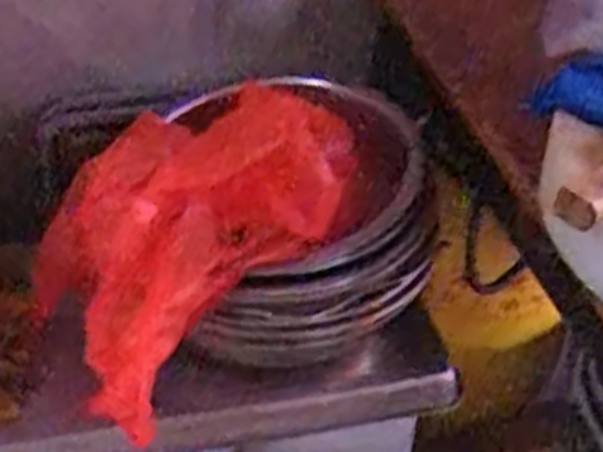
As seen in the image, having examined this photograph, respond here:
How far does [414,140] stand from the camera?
4.519 ft

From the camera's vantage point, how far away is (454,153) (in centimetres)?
131.3

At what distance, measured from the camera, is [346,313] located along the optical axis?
1.165 metres

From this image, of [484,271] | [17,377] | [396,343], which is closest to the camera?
[17,377]

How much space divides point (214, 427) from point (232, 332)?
0.126 meters

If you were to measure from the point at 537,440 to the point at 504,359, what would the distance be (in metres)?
0.257

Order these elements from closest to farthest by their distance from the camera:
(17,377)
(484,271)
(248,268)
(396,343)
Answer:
1. (248,268)
2. (17,377)
3. (484,271)
4. (396,343)

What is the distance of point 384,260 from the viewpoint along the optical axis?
114.5cm

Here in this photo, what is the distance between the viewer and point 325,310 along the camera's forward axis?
3.785ft

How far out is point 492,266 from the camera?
1.391m

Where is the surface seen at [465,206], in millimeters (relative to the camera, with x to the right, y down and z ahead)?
(210, -25, 1365)

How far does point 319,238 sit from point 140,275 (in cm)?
20.8

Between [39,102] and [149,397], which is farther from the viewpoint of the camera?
[39,102]

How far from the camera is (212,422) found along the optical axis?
1.219 meters

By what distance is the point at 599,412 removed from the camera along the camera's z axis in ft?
4.032

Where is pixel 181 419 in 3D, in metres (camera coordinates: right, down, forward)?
(-0.136, 0.220, 1.196)

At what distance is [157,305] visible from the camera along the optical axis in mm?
1172

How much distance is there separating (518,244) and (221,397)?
1.308ft

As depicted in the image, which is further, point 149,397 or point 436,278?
point 436,278

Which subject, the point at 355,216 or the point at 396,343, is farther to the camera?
the point at 396,343

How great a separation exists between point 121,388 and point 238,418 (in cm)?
13.8

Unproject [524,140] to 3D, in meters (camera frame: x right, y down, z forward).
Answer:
(0.235, -0.090, 1.130)

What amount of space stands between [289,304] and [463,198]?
12.82 inches
